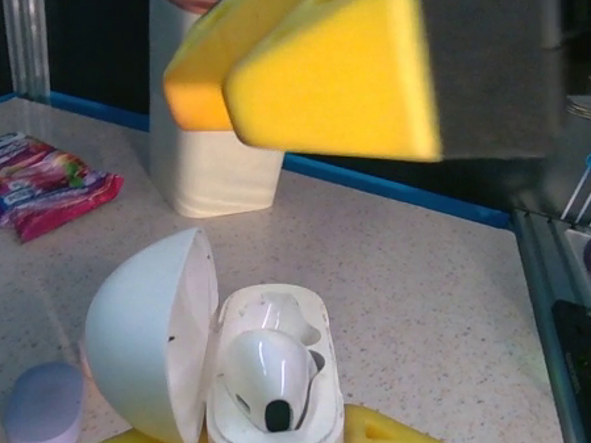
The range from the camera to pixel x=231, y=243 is 19.7 inches.
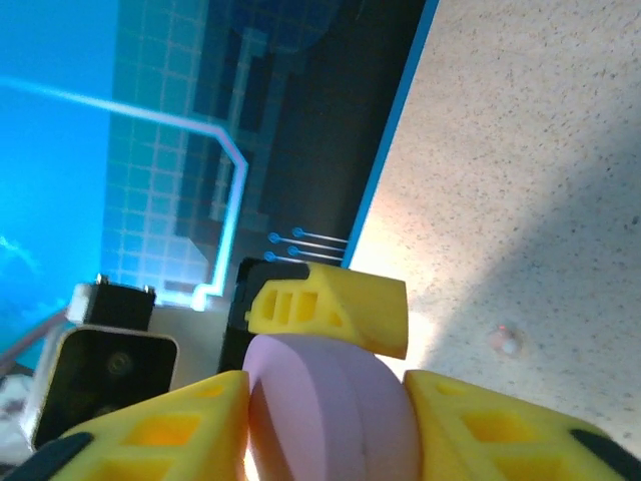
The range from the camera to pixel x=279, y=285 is 5.4 inches.
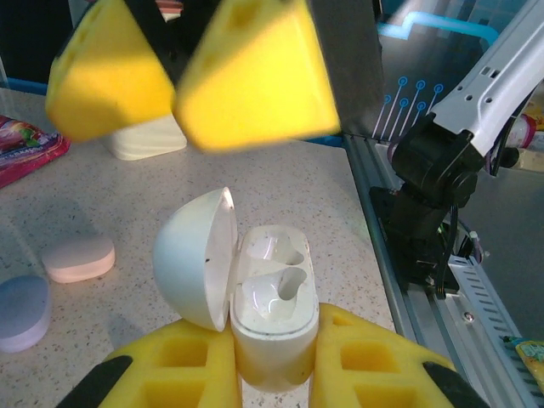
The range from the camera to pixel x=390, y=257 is 15.8 inches.
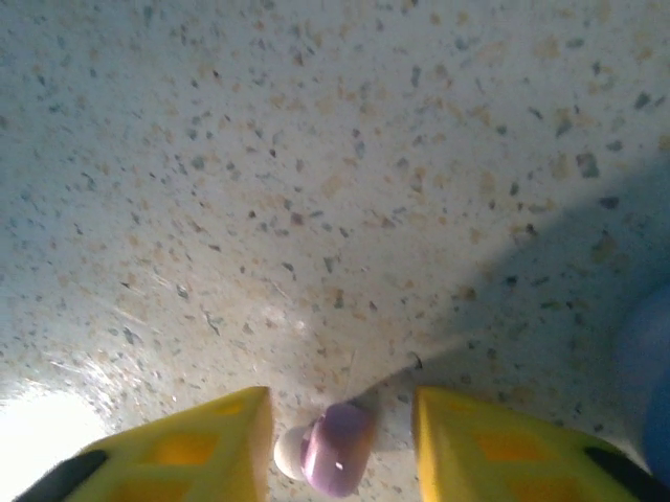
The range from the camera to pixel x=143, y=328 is 4.7 inches.
